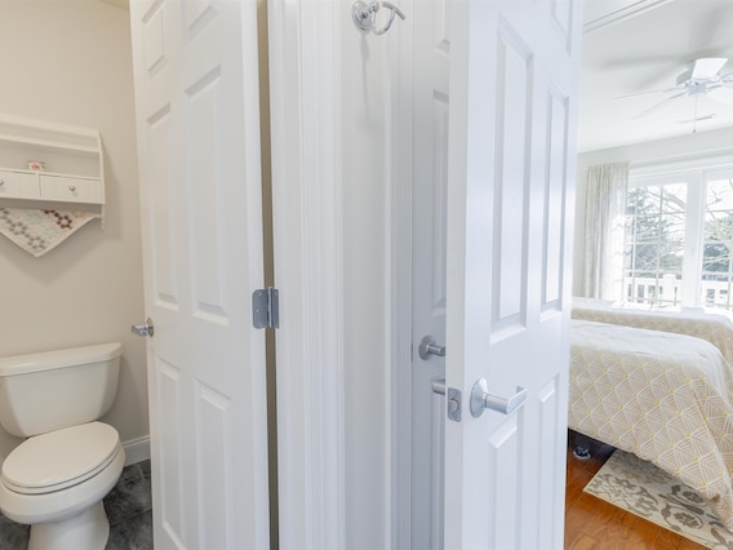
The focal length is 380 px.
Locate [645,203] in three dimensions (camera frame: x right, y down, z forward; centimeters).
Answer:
(344, -88, 458)

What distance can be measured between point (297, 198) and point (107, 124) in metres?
1.71

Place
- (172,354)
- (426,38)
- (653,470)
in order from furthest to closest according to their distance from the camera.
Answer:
(653,470) > (172,354) > (426,38)

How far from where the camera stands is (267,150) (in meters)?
0.91

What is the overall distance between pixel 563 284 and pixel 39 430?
211 centimetres

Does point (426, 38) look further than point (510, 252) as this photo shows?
Yes

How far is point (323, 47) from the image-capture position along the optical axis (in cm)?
76

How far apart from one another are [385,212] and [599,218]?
487cm

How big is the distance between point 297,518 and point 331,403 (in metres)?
0.27

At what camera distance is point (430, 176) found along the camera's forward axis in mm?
1009

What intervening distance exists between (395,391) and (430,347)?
0.48ft

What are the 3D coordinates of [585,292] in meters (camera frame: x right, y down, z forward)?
(2.88, 0.23, 4.92)

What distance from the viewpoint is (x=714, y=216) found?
409 centimetres

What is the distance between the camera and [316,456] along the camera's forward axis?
0.82 m

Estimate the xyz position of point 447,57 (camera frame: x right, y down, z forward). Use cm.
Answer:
(21, -56, 98)

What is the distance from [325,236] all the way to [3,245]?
1.76m

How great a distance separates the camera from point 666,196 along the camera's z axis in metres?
4.41

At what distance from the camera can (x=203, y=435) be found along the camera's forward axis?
3.56 ft

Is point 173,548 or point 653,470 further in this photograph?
point 653,470

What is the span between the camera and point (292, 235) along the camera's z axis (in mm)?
804

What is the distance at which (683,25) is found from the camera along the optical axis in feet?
7.24

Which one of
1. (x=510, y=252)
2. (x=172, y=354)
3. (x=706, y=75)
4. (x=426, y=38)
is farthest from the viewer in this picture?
(x=706, y=75)

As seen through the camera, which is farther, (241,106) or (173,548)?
(173,548)
